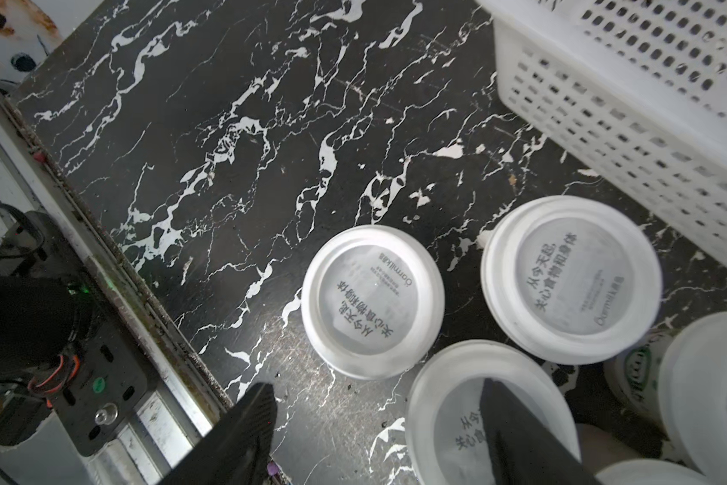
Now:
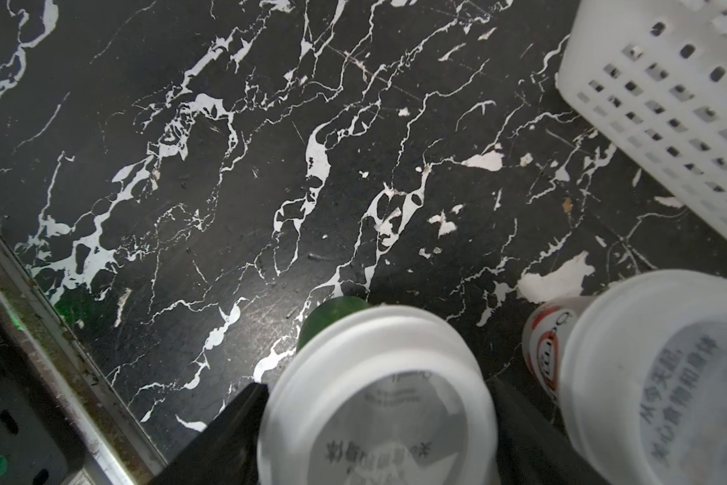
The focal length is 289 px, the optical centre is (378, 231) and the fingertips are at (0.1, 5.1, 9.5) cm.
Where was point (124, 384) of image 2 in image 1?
[187, 326]
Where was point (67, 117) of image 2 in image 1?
[149, 139]
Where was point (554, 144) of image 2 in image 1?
[501, 136]
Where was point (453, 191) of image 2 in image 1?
[427, 174]
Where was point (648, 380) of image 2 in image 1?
[533, 263]
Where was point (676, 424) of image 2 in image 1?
[552, 288]
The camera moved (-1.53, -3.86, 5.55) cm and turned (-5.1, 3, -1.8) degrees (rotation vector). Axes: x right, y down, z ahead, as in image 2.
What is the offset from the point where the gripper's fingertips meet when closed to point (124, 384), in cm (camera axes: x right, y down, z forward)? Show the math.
Match in image 1: (187, 326)
Lens distortion: small
Corrected for the turn = (187, 326) rotated by (5.1, -3, 1.8) degrees = (167, 295)
Shift in y = 295 - 384 = -89 px
Pixels from centre = 295 - 231 = 64 px
Depth = (focal length * move down - pixels from centre * move ahead) / shift = (289 * (-3.86) - 64 * 5.55) / (-89) = (-1115.54 - 355.2) / (-89) = -1470.74 / (-89) = 16.5 cm
Right of the camera: about -14.5 cm
Down from the camera: about 8.2 cm
Offset = (right, down, depth) - fingertips = (-14.5, 8.2, 16.5) - (0.1, 5.1, 9.5) = (-14.6, 3.1, 7.0) cm
If I closed now, would that point be between the fingertips? no
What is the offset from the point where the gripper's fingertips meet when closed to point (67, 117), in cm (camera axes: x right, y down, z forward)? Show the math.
Match in image 1: (149, 139)
Lens distortion: small
Corrected for the turn = (149, 139) rotated by (5.1, -3, 1.8) degrees = (118, 97)
Shift in x = 118 - 67 = 51 px
Pixels from centre = 118 - 378 = -260 px
Depth = (focal length * move right - pixels from centre * move ahead) / shift = (289 * (-1.53) - (-260) * 5.55) / 51 = (-442.17 - (-1443)) / 51 = 1000.83 / 51 = 19.6 cm
Right of the camera: about -21.2 cm
Down from the camera: about -7.2 cm
Offset = (right, down, depth) - fingertips = (-21.2, -7.2, 19.6) - (0.1, 5.1, 9.5) = (-21.3, -12.3, 10.1) cm
If I closed now, would that point be between the fingertips? no
